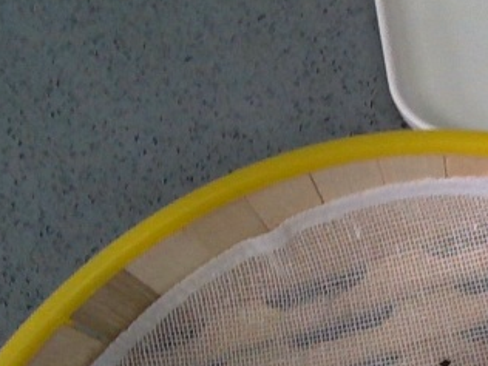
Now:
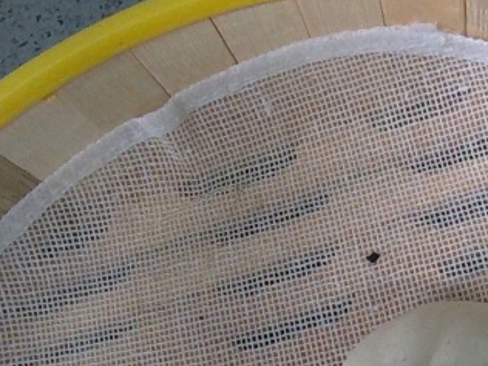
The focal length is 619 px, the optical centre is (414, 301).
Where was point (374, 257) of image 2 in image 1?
[446, 363]
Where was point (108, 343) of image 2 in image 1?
out of view
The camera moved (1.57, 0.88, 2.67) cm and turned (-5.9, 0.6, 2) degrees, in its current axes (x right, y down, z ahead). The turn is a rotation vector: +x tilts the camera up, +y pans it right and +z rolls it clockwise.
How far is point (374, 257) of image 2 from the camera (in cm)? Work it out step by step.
Match in image 1: (446, 363)
Lens distortion: small
With the camera's turn undone = (446, 363) rotated by (5.9, -0.6, -2) degrees = (440, 298)
Disparity in x = 440 - 374 = 66 px
Pixels from centre = 440 - 414 = 26 px
Depth = (focal length * move right - pixels from centre * move ahead) / disparity = (619 * 1.57 - 26 * 2.67) / 66 = (971.83 - 69.42) / 66 = 902.41 / 66 = 13.7 cm
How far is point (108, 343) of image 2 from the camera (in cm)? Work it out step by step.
Match in image 1: out of view, so can't triangulate
Depth ≈ 14.1 cm
